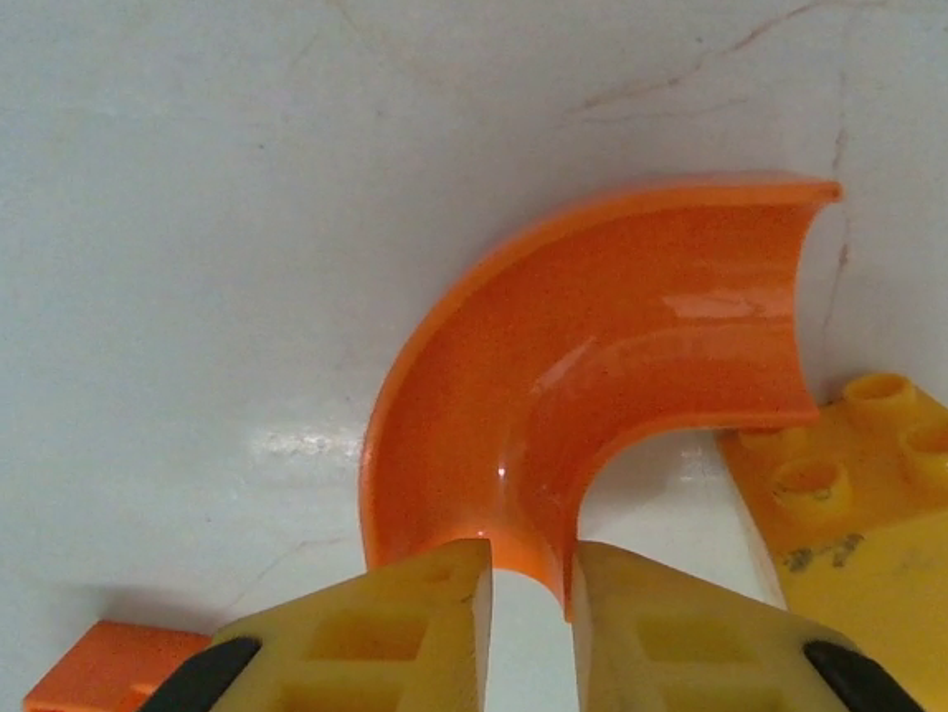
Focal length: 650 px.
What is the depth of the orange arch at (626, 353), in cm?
8.9
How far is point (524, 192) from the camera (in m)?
0.095
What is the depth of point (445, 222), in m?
0.097
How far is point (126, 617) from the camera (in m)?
0.125
